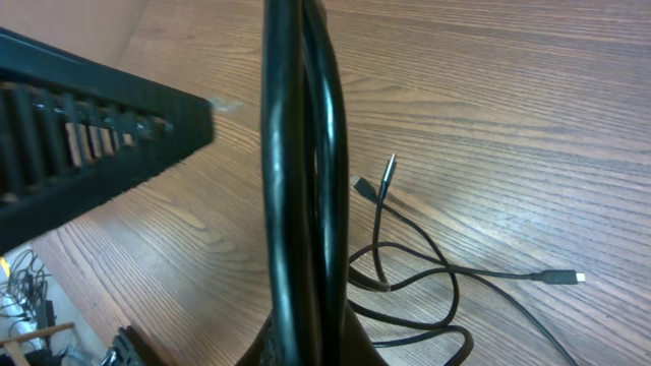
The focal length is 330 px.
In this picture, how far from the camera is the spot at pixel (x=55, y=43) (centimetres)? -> ~66.2 centimeters
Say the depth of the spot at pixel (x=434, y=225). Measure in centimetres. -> ~35.4 centimeters
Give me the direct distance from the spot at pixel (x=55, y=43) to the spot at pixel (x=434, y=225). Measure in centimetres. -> ~79.9 centimeters
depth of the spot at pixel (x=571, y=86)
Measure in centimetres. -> ~32.6 centimeters
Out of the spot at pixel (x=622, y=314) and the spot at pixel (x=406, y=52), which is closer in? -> The spot at pixel (x=622, y=314)
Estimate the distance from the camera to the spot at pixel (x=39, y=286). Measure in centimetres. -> ~231.3 centimeters
